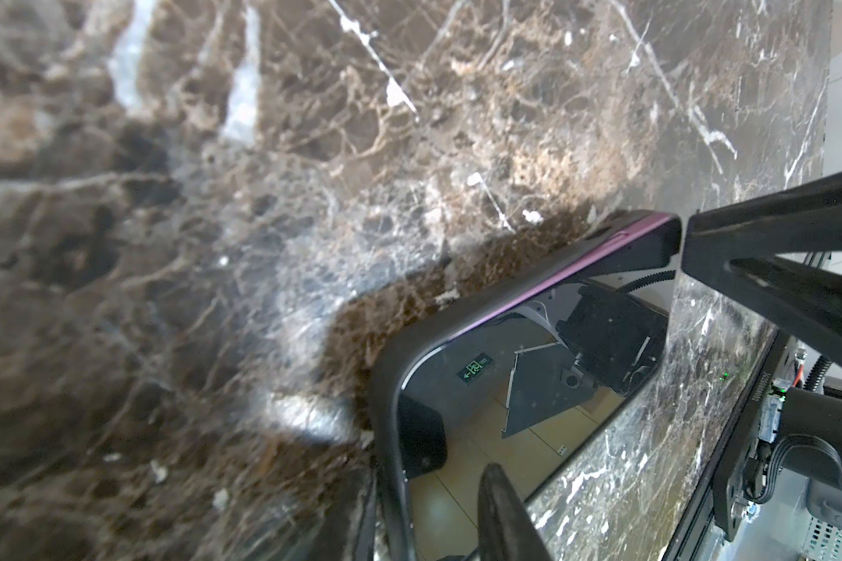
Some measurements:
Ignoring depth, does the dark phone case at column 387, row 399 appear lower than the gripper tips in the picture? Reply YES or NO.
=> NO
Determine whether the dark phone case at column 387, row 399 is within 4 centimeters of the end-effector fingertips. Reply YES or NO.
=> YES
